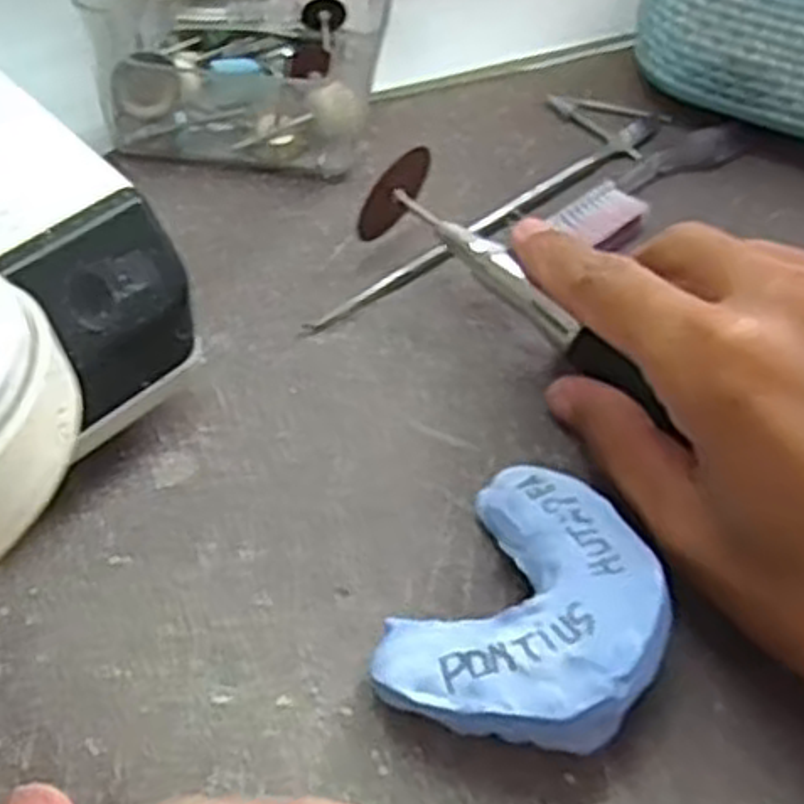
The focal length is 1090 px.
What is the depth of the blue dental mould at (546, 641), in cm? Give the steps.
Edge pixels: (602, 494), (439, 725)
True size ≈ 6.4 cm
Size in pixels = sqrt((602 - 439)^2 + (725 - 494)^2) = 283 px
Depth = focal length * true size / size in pixels = 1090 * 6.4 / 283 = 24.7 cm
